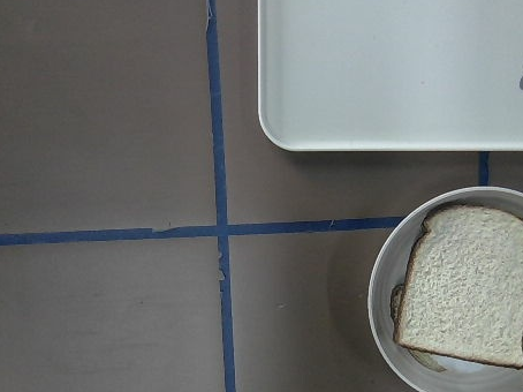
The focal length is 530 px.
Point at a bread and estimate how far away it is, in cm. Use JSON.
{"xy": [468, 287], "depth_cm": 46.2}
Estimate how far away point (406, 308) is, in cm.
46.8
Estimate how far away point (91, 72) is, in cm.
47.0
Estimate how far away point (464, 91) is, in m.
0.473
